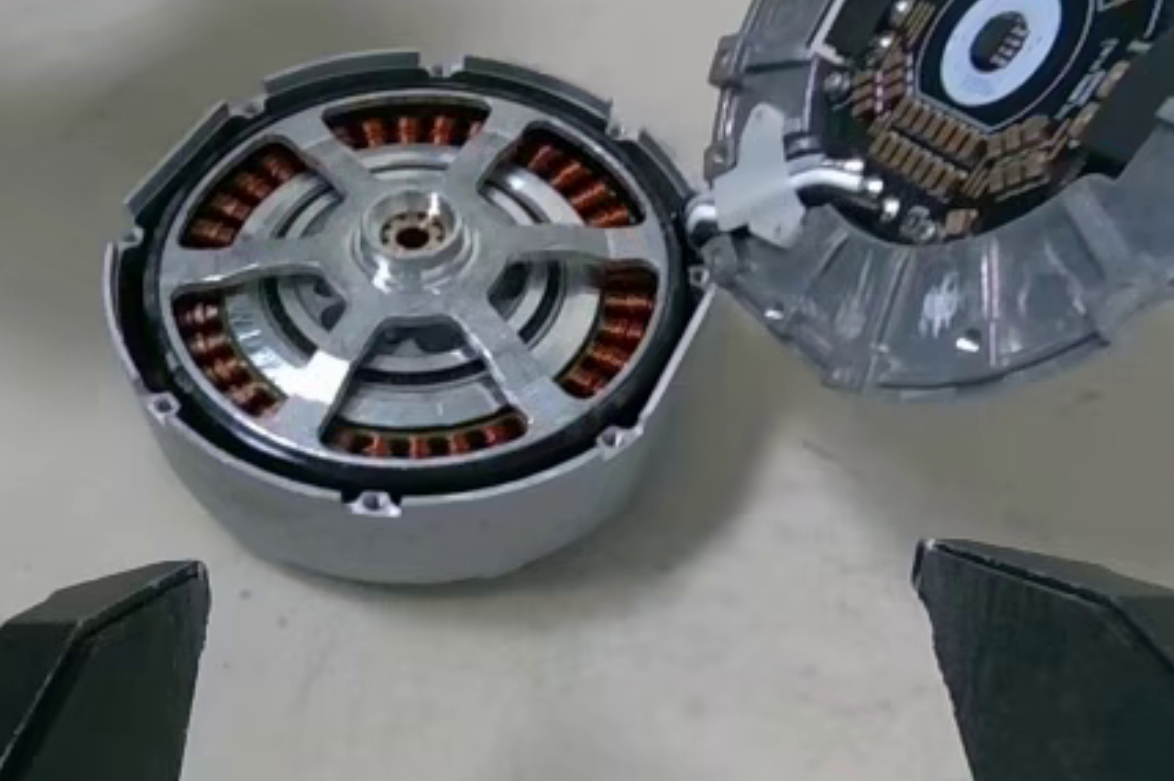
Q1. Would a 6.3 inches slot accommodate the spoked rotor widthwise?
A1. Yep.

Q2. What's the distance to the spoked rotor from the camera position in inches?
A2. About 6.5 inches.

